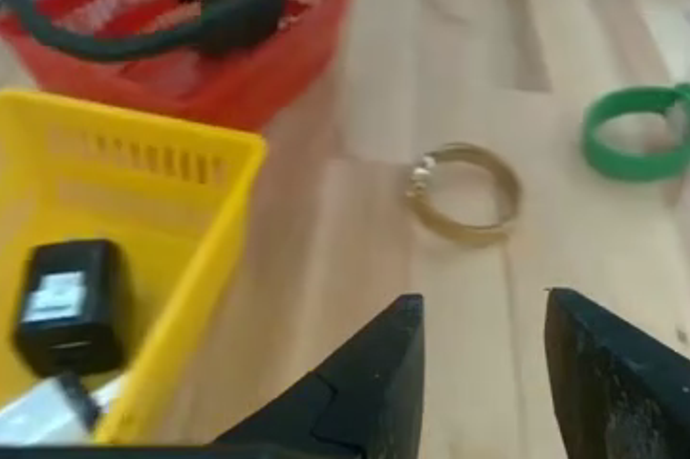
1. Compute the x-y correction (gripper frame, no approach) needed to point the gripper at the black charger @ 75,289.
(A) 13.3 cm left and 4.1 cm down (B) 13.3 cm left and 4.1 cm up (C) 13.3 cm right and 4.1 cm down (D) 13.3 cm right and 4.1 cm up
(A)
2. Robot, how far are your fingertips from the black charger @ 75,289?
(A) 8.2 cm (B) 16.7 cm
(B)
